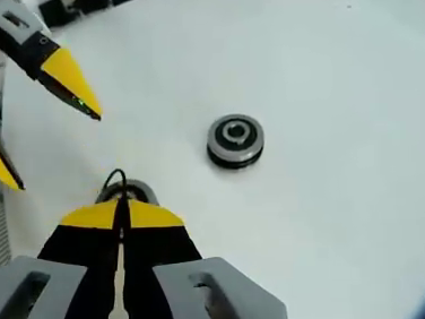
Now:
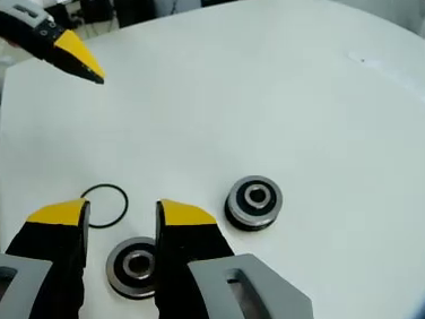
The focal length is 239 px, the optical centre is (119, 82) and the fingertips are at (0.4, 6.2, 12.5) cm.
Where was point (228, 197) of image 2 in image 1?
[209, 136]
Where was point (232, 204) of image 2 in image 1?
[210, 141]
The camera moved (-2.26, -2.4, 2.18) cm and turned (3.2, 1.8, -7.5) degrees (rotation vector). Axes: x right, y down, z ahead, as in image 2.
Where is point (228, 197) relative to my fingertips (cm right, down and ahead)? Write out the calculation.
Same point in image 1: (209, 136)
Lens distortion: too large to triangulate
Depth ≈ 14.3 cm
Right of the camera ≈ 7.8 cm
Down from the camera ≈ 8.2 cm
From the fingertips = (right, down, depth) - fingertips = (7.8, 8.2, 14.3) - (0.4, 6.2, 12.5) = (7.4, 2.0, 1.8) cm
Between the fingers? no
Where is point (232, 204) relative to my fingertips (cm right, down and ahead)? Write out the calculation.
Same point in image 1: (210, 141)
Lens distortion: too large to triangulate
Depth ≈ 13.5 cm
Right of the camera ≈ 7.7 cm
Down from the camera ≈ 8.3 cm
From the fingertips = (right, down, depth) - fingertips = (7.7, 8.3, 13.5) - (0.4, 6.2, 12.5) = (7.3, 2.1, 1.0) cm
Between the fingers? no
